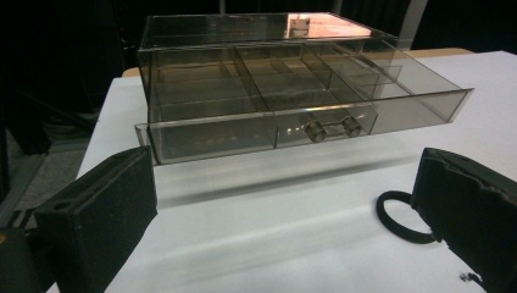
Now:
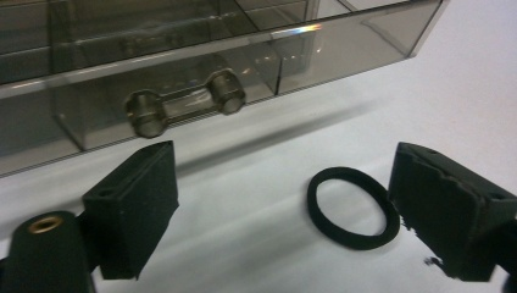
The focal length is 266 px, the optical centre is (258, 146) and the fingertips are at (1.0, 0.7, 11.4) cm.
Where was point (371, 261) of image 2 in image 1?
[423, 251]
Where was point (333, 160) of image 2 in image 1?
[392, 187]
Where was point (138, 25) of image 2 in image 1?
[283, 90]
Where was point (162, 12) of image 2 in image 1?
[293, 85]
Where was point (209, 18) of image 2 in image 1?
[322, 90]
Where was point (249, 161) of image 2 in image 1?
[333, 182]
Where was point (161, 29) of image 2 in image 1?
[296, 93]
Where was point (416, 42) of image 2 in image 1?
[452, 114]
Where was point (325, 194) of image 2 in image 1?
[390, 208]
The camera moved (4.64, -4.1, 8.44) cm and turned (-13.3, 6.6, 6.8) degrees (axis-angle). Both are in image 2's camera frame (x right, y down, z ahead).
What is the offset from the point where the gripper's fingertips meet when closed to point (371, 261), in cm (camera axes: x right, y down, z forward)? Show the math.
Match in image 1: (423, 251)
Lens distortion: small
With the camera's turn undone = (423, 251) rotated by (13.3, -6.6, -6.8) degrees = (383, 165)
Disparity in y = 165 - 261 = -96 px
Pixels from centre = 165 - 146 = 19 px
Depth = (focal length · move down - pixels from centre · move ahead) / disparity = (266 · (-4.1) - 19 · 8.44) / (-96) = (-1090.6 - 160.36) / (-96) = -1250.96 / (-96) = 13.0 cm
Right of the camera = (x - centre x) · depth / focal length = (371 - 258) · 13.0 / 266 = 5.5 cm
Down from the camera = (y - centre y) · depth / focal length = (261 - 146) · 13.0 / 266 = 5.6 cm
Offset = (right, down, depth) - fingertips = (5.5, 5.6, 13.0) - (1.0, 0.7, 11.4) = (4.5, 4.9, 1.6) cm
Would closing now pinch that exact spot? no
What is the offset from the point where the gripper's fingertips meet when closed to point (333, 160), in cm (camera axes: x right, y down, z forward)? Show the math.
Match in image 1: (392, 187)
Lens distortion: small
With the camera's turn undone = (392, 187) rotated by (13.3, -6.6, -6.8) degrees = (355, 111)
Disparity in y = 111 - 160 = -49 px
Pixels from centre = 111 - 146 = -35 px
Depth = (focal length · move down - pixels from centre · move ahead) / disparity = (266 · (-4.1) - (-35) · 8.44) / (-49) = (-1090.6 - (-295.4)) / (-49) = -795.2 / (-49) = 16.2 cm
Right of the camera = (x - centre x) · depth / focal length = (333 - 258) · 16.2 / 266 = 4.6 cm
Down from the camera = (y - centre y) · depth / focal length = (160 - 146) · 16.2 / 266 = 0.9 cm
Offset = (right, down, depth) - fingertips = (4.6, 0.9, 16.2) - (1.0, 0.7, 11.4) = (3.6, 0.2, 4.8) cm
Would closing now pinch that exact spot? no
